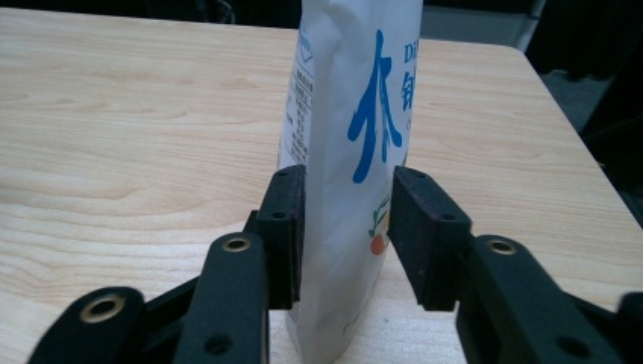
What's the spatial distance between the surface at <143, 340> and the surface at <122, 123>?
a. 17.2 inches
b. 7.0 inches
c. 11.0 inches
c. 11.0 inches
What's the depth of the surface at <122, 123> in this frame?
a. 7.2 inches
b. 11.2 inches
b. 11.2 inches
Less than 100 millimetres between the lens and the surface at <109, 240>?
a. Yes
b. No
b. No
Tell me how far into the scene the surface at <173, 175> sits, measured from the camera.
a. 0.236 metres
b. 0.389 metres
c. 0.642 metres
a. 0.236 metres
